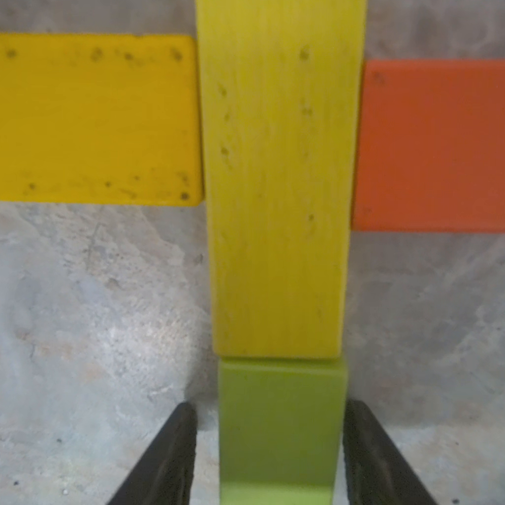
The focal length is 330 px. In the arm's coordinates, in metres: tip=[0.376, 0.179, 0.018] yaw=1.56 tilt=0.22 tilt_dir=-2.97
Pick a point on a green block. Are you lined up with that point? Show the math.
Green block: at (281, 399)
Going straight down, the gripper lands at: (271, 416)
Error right in the image ≈ 0.003 m
Error up in the image ≈ 0.018 m
Image right, in the arm's axes = (cos(yaw), sin(yaw)) = (cos(1.56), sin(1.56)) = (0.011, 1.000)
Image up, in the arm's axes = (-sin(yaw), cos(yaw)) = (-1.000, 0.011)
Move = error right × image right + error up × image up = 0.003 × (0.011, 1.000) + 0.018 × (-1.000, 0.011) = (-0.018, 0.003) m
Goal = tip + move = (0.376, 0.179) + (-0.018, 0.003) = (0.358, 0.182) m
Length of the move = √((-0.018)² + 0.003²) = 0.018 m
Lined up (within 0.02 m)? 0.018 < 0.02, so yes
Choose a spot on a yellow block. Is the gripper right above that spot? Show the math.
Yellow block: at (25, 118)
Going straight down, the gripper lands at: (271, 416)
Error right in the image ≈ -0.047 m
Error up in the image ≈ 0.075 m
Image right, in the arm's axes = (cos(yaw), sin(yaw)) = (cos(1.56), sin(1.56)) = (0.011, 1.000)
Image up, in the arm's axes = (-sin(yaw), cos(yaw)) = (-1.000, 0.011)
Move = error right × image right + error up × image up = -0.047 × (0.011, 1.000) + 0.075 × (-1.000, 0.011) = (-0.076, -0.046) m
Goal = tip + move = (0.376, 0.179) + (-0.076, -0.046) = (0.300, 0.133) m
Length of the move = √((-0.076)² + (-0.046)²) = 0.089 m
Lined up (within 0.02 m)? 0.089 ≥ 0.02, so no
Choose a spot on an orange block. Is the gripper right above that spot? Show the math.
Orange block: at (498, 144)
Going straight down, the gripper lands at: (271, 416)
Error right in the image ≈ 0.042 m
Error up in the image ≈ 0.071 m
Image right, in the arm's axes = (cos(yaw), sin(yaw)) = (cos(1.56), sin(1.56)) = (0.011, 1.000)
Image up, in the arm's axes = (-sin(yaw), cos(yaw)) = (-1.000, 0.011)
Move = error right × image right + error up × image up = 0.042 × (0.011, 1.000) + 0.071 × (-1.000, 0.011) = (-0.071, 0.043) m
Goal = tip + move = (0.376, 0.179) + (-0.071, 0.043) = (0.305, 0.222) m
Length of the move = √((-0.071)² + 0.043²) = 0.083 m
Lined up (within 0.02 m)? 0.083 ≥ 0.02, so no
